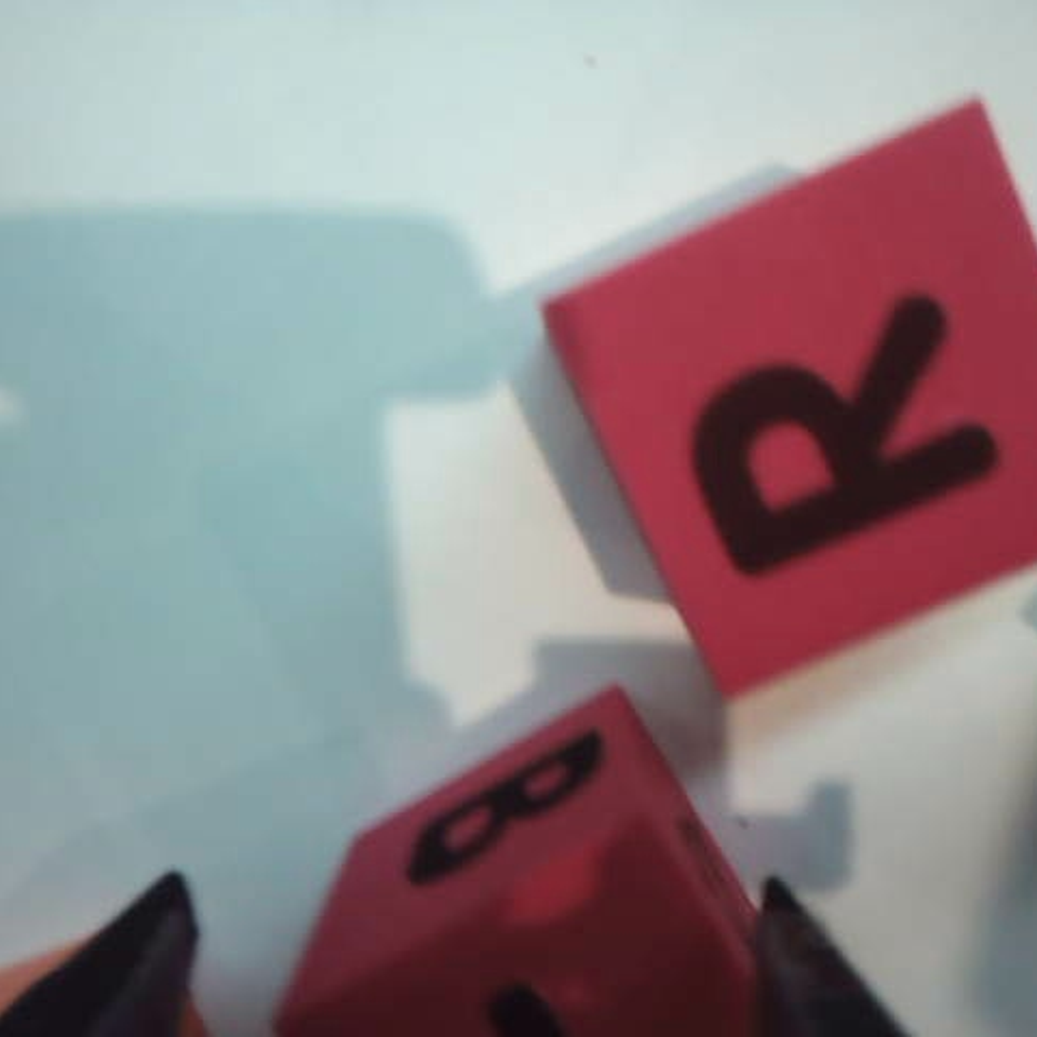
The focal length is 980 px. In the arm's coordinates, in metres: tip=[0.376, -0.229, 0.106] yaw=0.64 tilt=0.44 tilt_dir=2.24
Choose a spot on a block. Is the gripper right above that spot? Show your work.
Block: at (835, 389)
Spot straight below the gripper: (492, 827)
Error right in the picture ~ 0.037 m
Error up in the picture ~ 0.053 m
Picture right, in the arm's axes = (cos(yaw), sin(yaw)) = (cos(0.64), sin(0.64)) = (0.802, 0.597)
Picture up, in the arm's axes = (-sin(yaw), cos(yaw)) = (-0.597, 0.802)
Move = error right * picture right + error up * picture up = 0.037 * (0.802, 0.597) + 0.053 * (-0.597, 0.802) = (-0.002, 0.065) m
Target = tip + move = (0.376, -0.229) + (-0.002, 0.065) = (0.374, -0.164) m
Length of the move = sqrt((-0.002)**2 + 0.065**2) = 0.065 m
Lined up (within 0.02 m)? 0.065 >= 0.02, so no
